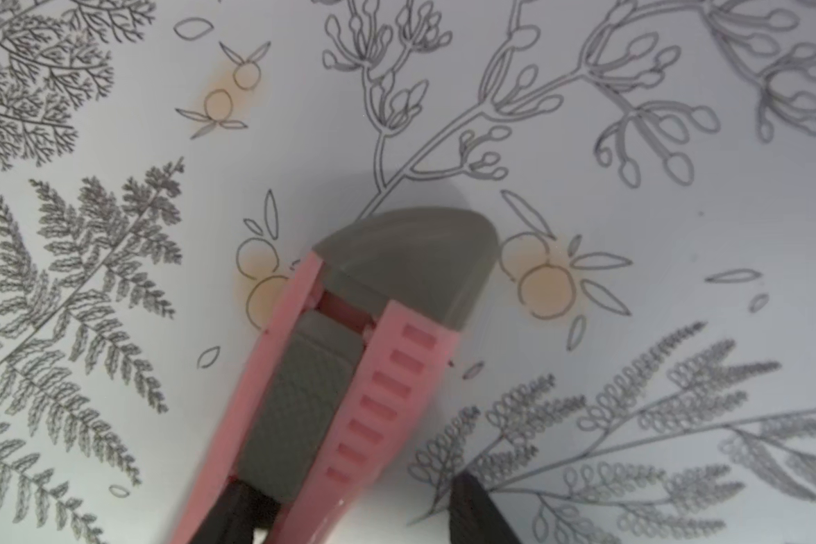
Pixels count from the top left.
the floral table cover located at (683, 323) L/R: right
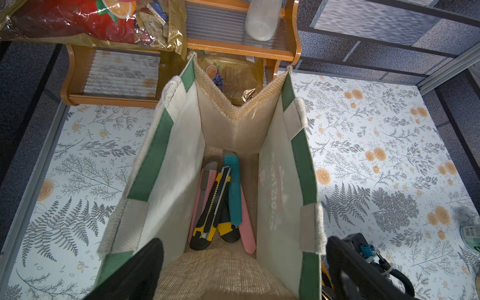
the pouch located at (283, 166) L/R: right
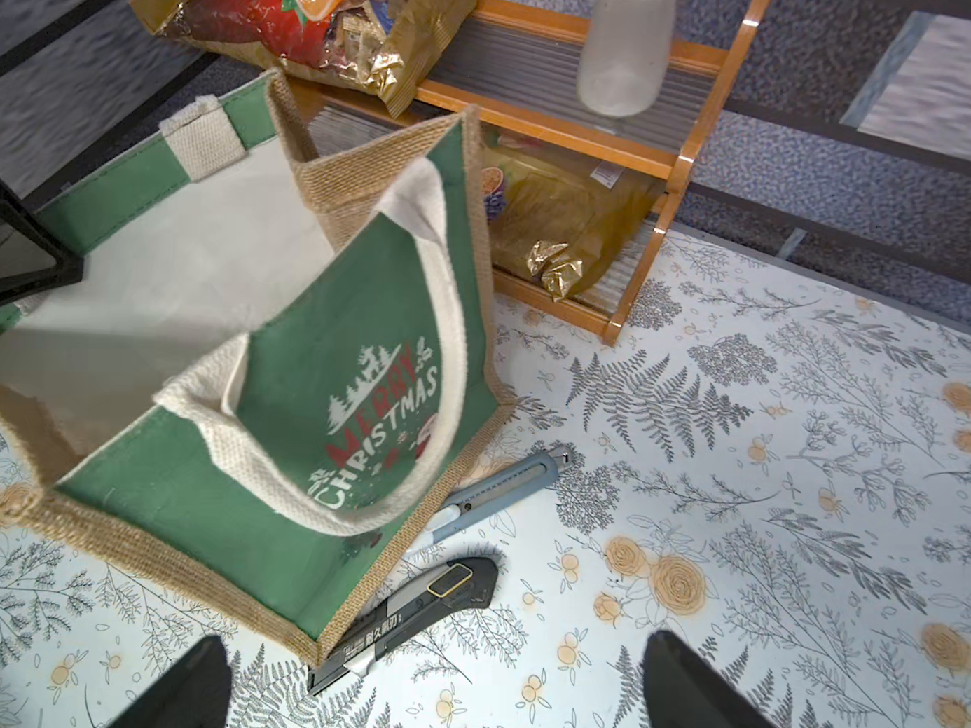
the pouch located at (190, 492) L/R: left
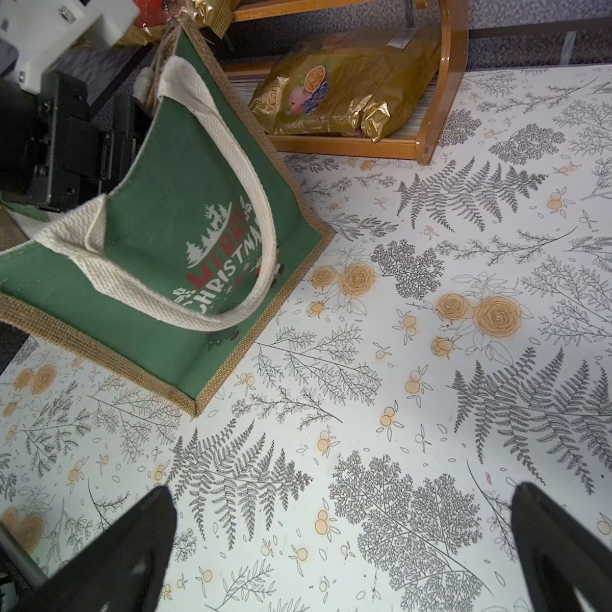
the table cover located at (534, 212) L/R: right
